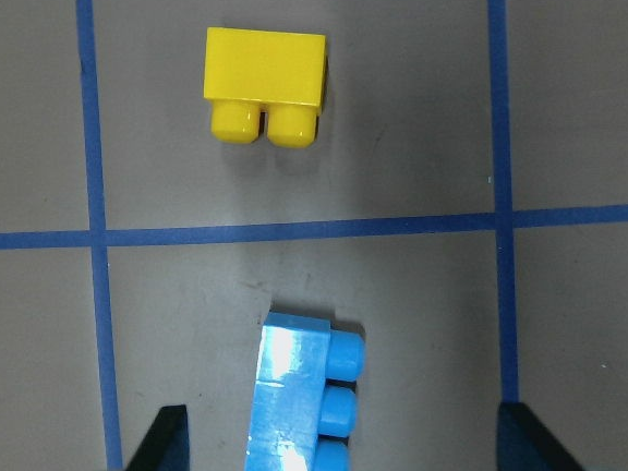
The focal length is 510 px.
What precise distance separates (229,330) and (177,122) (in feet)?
0.418

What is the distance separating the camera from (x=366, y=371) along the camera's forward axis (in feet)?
0.989

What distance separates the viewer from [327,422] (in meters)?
0.275

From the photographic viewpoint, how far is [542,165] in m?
0.291

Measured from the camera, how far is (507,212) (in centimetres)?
29.3

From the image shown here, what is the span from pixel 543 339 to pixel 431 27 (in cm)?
19.1

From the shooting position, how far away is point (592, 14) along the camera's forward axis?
0.285 metres

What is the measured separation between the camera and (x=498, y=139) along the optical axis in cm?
29.1

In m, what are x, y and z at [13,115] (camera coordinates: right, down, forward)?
(-0.180, -0.072, 0.299)

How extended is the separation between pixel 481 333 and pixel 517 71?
15.2 cm

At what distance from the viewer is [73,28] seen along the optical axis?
0.296 m

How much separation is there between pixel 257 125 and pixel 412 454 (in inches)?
8.36

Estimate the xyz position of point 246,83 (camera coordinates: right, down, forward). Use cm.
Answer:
(-3.5, -7.9, 26.3)

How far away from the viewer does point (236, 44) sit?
0.261m

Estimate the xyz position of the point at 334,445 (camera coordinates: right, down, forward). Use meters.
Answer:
(0.011, 0.118, 0.286)

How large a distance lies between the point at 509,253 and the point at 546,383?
3.12 inches

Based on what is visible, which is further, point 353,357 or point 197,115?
point 197,115

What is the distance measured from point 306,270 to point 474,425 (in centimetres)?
13.5

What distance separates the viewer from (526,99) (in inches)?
11.38

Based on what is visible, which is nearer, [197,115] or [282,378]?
[282,378]
